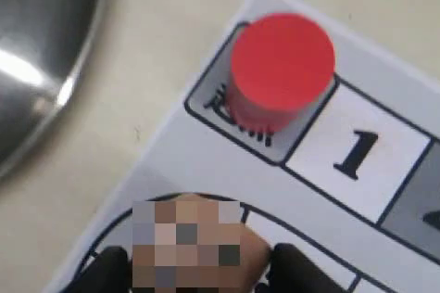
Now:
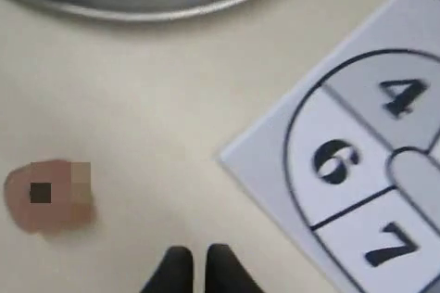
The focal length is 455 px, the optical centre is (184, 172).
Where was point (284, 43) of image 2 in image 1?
[43, 222]
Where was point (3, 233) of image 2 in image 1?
out of view
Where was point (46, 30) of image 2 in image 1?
out of view
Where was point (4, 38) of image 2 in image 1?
out of view
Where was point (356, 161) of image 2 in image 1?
out of view
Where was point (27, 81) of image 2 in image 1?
out of view
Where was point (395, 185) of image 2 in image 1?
out of view
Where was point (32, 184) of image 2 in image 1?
out of view
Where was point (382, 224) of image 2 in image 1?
out of view
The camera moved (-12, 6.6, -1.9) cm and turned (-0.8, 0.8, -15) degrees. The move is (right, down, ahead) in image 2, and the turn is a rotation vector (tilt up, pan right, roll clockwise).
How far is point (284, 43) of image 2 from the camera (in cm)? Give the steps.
Same point in image 1: (43, 222)
Lens distortion: small
Without the rotation = (43, 222) rotated by (0.8, -0.8, 15) degrees = (29, 177)
Shift in x = 29 - 284 = -255 px
Pixels from centre = 29 - 184 = -155 px
Depth = (focal length * move right - pixels from centre * move ahead) / shift = (455 * (-12) - (-155) * (-1.9)) / (-255) = (-5460 - 294.5) / (-255) = -5754.5 / (-255) = 22.6 cm
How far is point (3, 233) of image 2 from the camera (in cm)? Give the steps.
Same point in image 1: out of view, so can't triangulate
Depth ~ 22.1 cm
